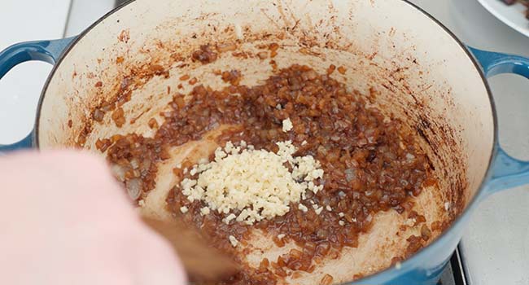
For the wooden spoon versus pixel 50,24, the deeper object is pixel 50,24.
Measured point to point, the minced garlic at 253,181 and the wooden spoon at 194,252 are 0.062 m apart.
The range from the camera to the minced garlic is 0.573 m.
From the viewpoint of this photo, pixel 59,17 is 0.619 m away.
